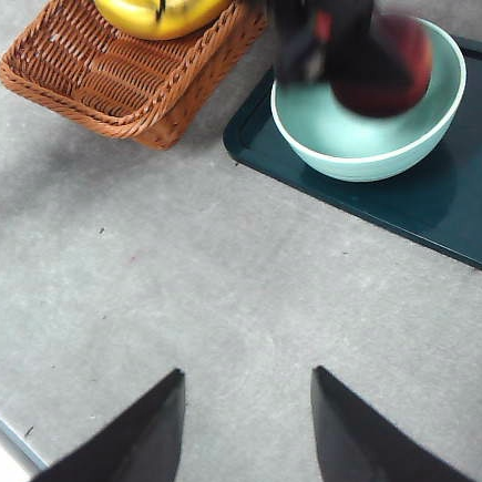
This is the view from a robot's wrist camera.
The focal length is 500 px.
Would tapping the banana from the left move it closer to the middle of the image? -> yes
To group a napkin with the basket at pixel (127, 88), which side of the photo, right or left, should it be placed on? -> left
